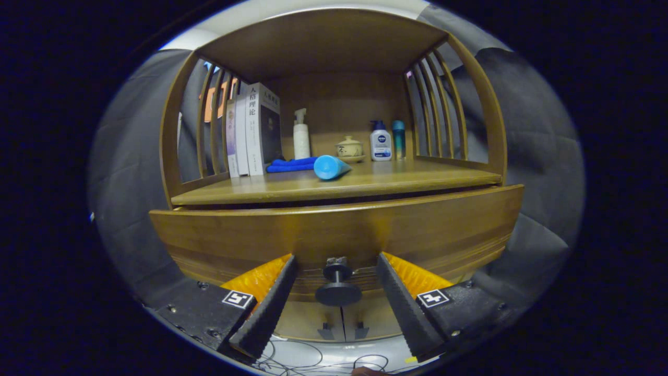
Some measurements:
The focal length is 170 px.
1. Determine whether the surface at (358, 84) is positioned at a distance of less than 200 millimetres from the camera. Return JSON.
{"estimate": false}
2. Quick one: depth of the surface at (449, 151) in millimeters? Return JSON.
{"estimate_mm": 308}
3. Need depth of the surface at (230, 126) from the camera. Use millimeters. Return JSON.
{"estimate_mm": 313}
4. How far away does the surface at (382, 258) sit from the point where this was shot in millimeters? Return JSON.
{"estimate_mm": 128}
5. Which of the surface at (276, 203) and the surface at (283, 143) is at the front, depth-wise? Return JSON.
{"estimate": "surface at (276, 203)"}
6. Need depth of the surface at (301, 110) from the camera. Use millimeters. Return JSON.
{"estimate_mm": 425}
